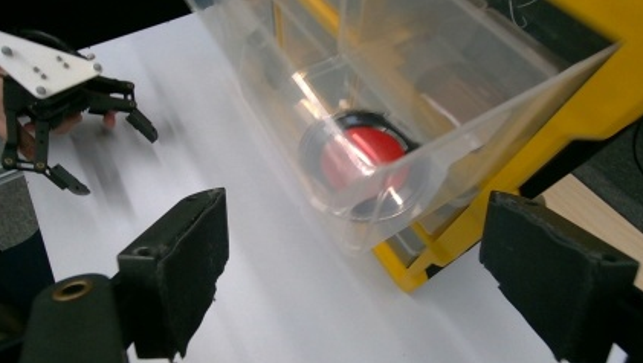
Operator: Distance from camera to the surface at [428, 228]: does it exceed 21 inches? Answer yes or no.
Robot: no
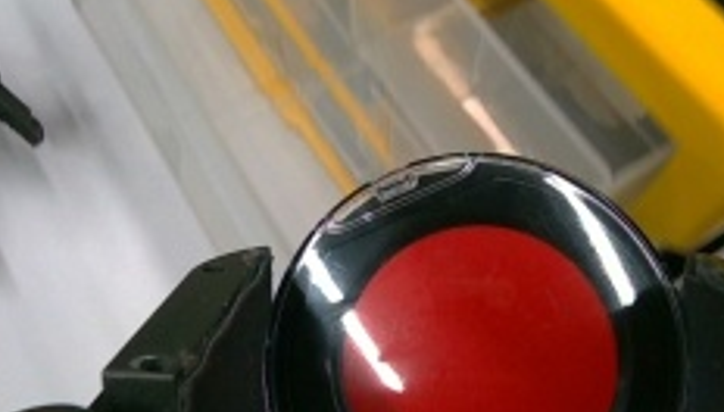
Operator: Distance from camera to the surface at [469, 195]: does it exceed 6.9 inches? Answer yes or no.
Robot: no
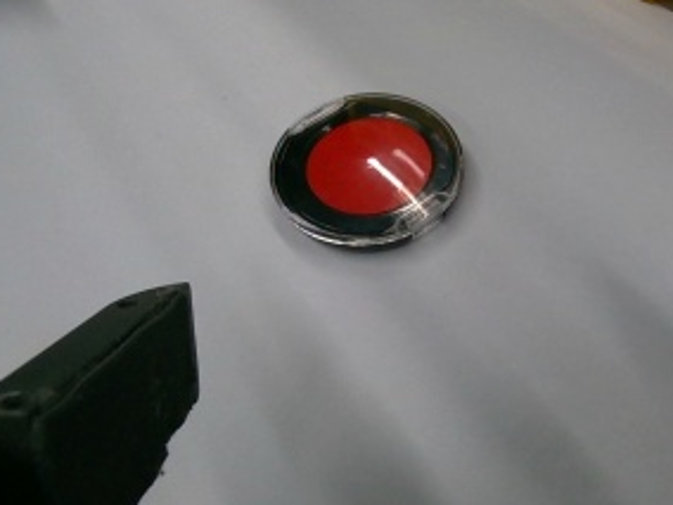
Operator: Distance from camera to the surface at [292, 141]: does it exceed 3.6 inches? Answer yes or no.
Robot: yes
